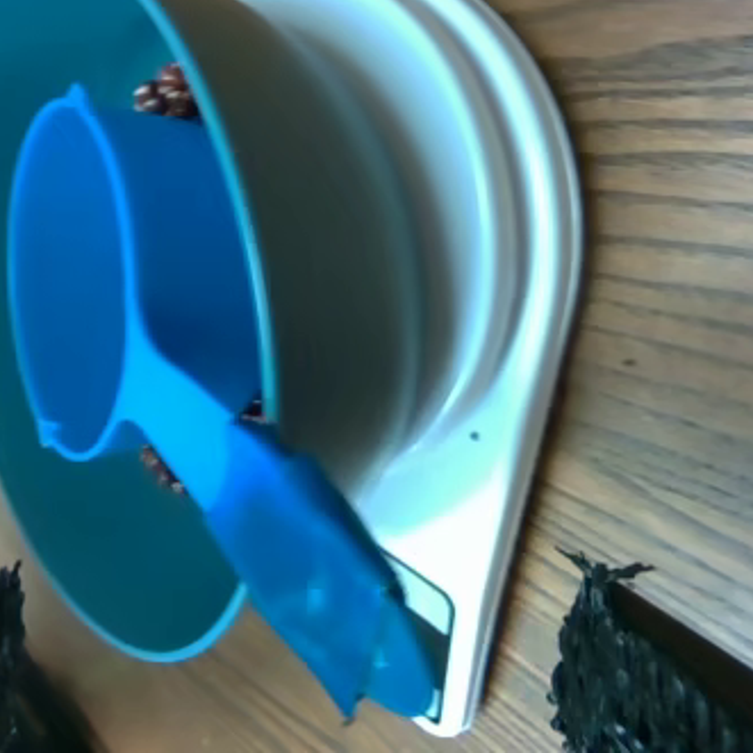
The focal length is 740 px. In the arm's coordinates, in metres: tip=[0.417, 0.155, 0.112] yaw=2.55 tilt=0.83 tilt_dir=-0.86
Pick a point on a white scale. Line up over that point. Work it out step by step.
White scale: pixel (431, 60)
Spot straight below the gripper: (335, 591)
Offset right in the picture ≈ -0.045 m, after correcting for the viewing angle (in raw pixels, the point is right of the landing spot)
Offset up in the picture ≈ 0.079 m
Picture right, in the arm's axes = (cos(yaw), sin(yaw)) = (cos(2.55), sin(2.55)) = (-0.830, 0.558)
Picture up, in the arm's axes = (-sin(yaw), cos(yaw)) = (-0.558, -0.830)
Move = offset right × picture right + offset up × picture up = -0.045 × (-0.830, 0.558) + 0.079 × (-0.558, -0.830) = (-0.007, -0.091) m
Target = tip + move = (0.417, 0.155) + (-0.007, -0.091) = (0.410, 0.064) m
Length of the move = √((-0.007)² + (-0.091)²) = 0.091 m
Lined up to begin with (within 0.02 m)? 0.091 ≥ 0.02, so no
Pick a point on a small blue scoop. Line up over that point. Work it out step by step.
Small blue scoop: pixel (133, 305)
Spot straight below the gripper: (335, 591)
Offset right in the picture ≈ -0.061 m
Offset up in the picture ≈ 0.030 m
Picture right, in the arm's axes = (cos(yaw), sin(yaw)) = (cos(2.55), sin(2.55)) = (-0.830, 0.558)
Picture up, in the arm's axes = (-sin(yaw), cos(yaw)) = (-0.558, -0.830)
Move = offset right × picture right + offset up × picture up = -0.061 × (-0.830, 0.558) + 0.030 × (-0.558, -0.830) = (0.034, -0.059) m
Target = tip + move = (0.417, 0.155) + (0.034, -0.059) = (0.451, 0.096) m
Length of the move = √(0.034² + (-0.059)²) = 0.068 m
Lined up to begin with (within 0.02 m)? 0.068 ≥ 0.02, so no
